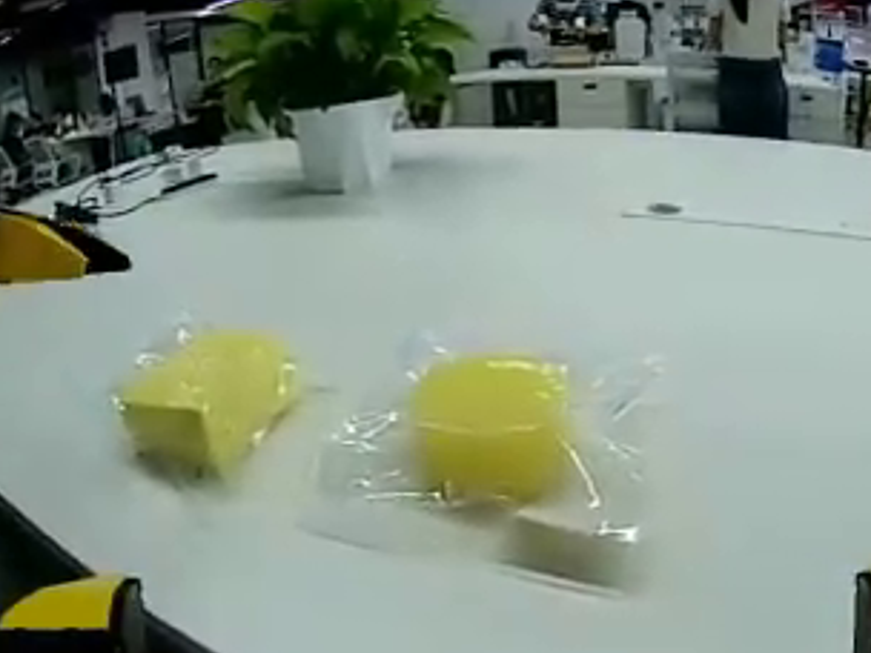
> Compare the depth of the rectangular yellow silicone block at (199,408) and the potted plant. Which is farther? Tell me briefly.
Farther: the potted plant
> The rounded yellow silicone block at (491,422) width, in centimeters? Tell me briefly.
7 cm, roughly.
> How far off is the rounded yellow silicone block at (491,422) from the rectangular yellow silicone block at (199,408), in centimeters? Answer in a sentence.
That's roughly 15 cm.
